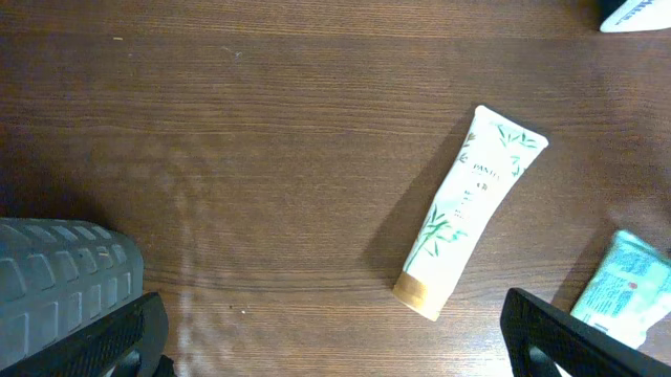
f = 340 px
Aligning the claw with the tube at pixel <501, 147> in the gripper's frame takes 0.163 metres right and 0.037 metres down.
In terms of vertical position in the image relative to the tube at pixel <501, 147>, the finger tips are further down.
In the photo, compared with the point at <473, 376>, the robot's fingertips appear higher.
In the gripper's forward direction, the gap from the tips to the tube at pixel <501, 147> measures 0.248 metres.
